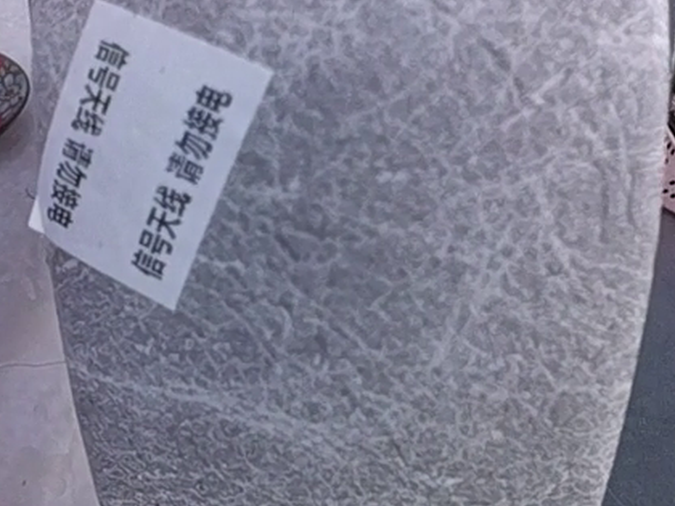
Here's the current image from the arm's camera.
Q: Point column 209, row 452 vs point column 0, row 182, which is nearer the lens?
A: point column 209, row 452
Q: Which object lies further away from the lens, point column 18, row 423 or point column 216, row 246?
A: point column 18, row 423
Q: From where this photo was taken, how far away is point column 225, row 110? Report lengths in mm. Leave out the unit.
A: 51
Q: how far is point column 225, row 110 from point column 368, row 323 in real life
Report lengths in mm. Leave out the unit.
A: 24
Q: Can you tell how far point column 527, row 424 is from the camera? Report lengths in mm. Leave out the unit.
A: 56
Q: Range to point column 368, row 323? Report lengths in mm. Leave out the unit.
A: 54
